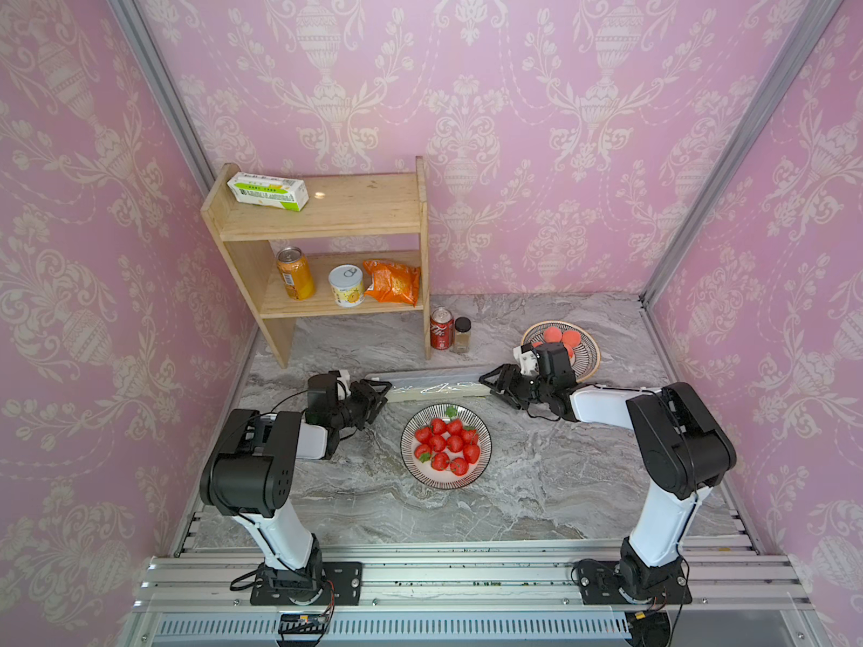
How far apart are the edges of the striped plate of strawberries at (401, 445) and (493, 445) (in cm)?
20.6
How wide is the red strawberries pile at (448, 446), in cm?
13.9
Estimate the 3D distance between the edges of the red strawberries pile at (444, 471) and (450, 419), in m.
0.114
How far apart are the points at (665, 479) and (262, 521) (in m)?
0.525
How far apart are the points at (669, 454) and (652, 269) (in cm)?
84.8
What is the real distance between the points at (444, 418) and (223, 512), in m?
0.536
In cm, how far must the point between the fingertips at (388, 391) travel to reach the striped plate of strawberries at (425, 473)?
21.0
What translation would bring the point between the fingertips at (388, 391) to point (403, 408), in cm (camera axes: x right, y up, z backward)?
3.4, -4.6, -3.0
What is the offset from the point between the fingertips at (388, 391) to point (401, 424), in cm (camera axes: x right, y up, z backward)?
3.2, -8.0, -0.3
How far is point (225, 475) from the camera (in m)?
0.483
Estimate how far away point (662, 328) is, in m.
1.210
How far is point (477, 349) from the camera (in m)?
1.113
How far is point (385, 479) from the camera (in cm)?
88.1
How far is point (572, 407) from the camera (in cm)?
73.2
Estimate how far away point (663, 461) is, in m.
0.512
